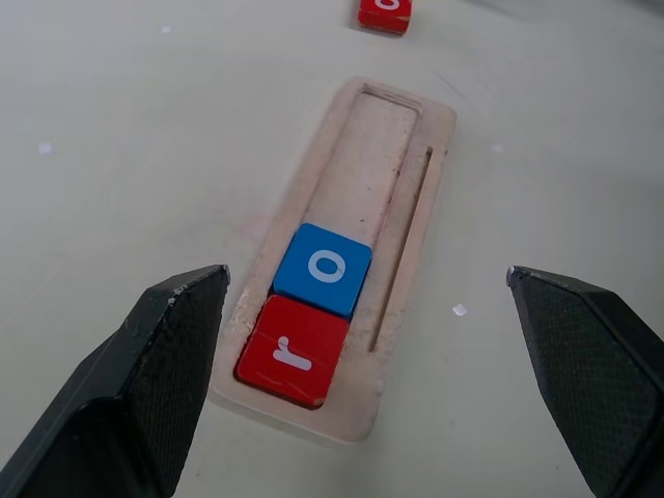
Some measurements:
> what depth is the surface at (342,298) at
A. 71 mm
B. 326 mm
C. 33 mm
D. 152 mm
D
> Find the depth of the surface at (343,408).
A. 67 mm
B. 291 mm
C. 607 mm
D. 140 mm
D
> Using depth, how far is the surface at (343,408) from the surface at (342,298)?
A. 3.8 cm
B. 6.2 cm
A
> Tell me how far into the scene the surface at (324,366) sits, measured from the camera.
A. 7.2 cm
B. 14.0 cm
B
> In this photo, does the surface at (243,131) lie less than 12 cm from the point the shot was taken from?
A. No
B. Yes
A
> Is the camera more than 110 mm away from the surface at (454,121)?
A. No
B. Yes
B
